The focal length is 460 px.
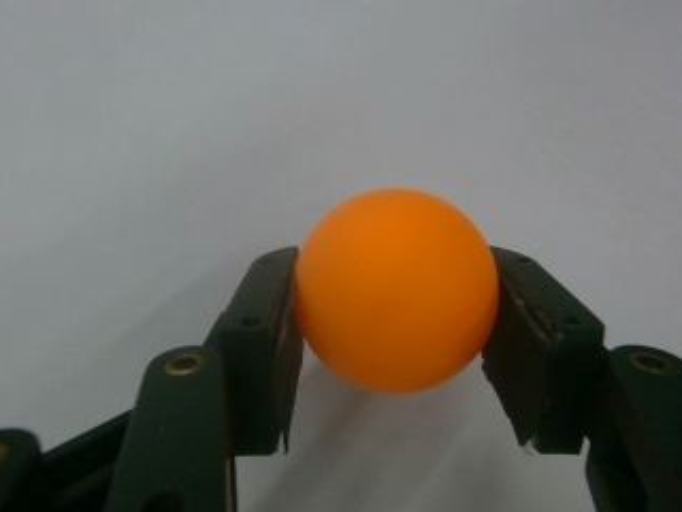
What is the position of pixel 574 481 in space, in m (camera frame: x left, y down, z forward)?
(-0.061, 0.058, 0.118)

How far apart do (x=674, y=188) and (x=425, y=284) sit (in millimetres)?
159

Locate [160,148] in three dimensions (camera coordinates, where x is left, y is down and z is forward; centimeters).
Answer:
(6.5, -3.9, 16.8)

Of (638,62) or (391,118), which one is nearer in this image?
(391,118)

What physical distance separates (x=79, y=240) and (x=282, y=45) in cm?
12.1

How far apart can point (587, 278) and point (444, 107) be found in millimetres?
89

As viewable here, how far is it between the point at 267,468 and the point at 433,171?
0.379ft

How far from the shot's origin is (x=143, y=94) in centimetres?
18.2

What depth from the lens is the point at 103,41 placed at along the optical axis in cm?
19.7

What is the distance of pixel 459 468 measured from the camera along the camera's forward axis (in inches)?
4.64

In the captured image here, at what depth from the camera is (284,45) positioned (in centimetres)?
20.6

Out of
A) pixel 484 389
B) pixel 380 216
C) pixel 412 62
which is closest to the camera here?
pixel 380 216

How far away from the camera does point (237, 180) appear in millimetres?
163

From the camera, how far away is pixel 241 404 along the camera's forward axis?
73mm

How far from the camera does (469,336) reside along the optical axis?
79 millimetres

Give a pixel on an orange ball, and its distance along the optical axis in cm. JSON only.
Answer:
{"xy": [395, 289], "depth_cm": 7.5}

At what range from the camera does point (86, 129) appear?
0.558ft

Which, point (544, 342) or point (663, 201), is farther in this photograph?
point (663, 201)
